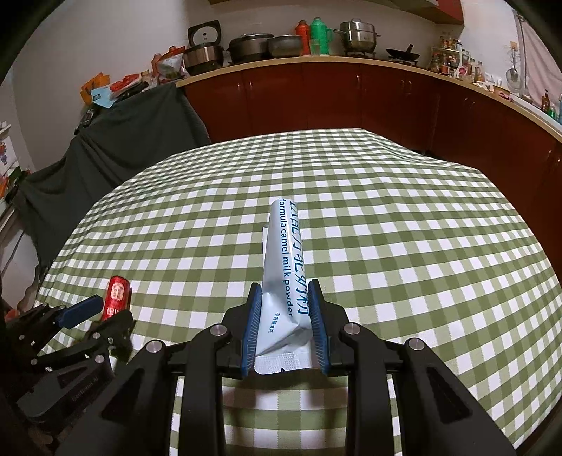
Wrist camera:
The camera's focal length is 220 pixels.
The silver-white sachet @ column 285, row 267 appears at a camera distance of 11.3 centimetres.
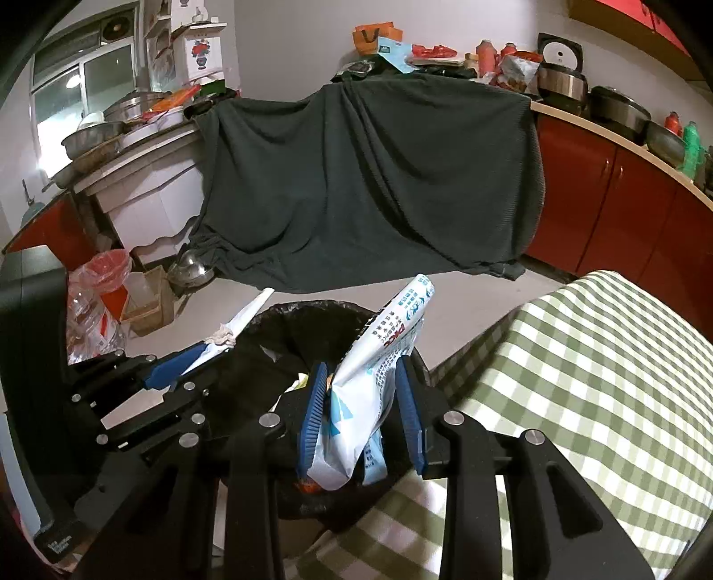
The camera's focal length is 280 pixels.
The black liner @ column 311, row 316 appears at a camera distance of 31.0 centimetres.
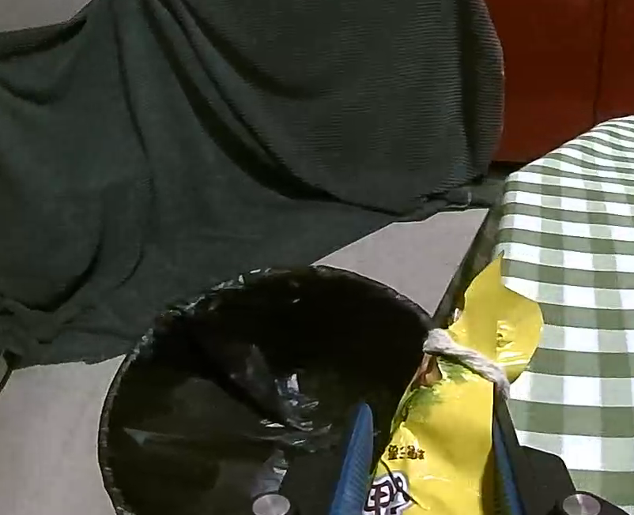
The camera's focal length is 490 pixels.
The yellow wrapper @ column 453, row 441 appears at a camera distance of 10.3 centimetres.
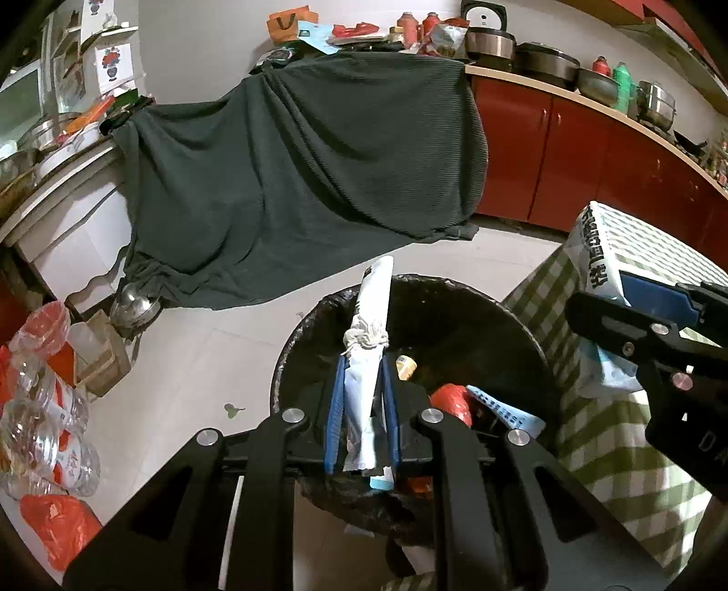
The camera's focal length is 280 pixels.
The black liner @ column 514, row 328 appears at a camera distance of 23.4 centimetres.
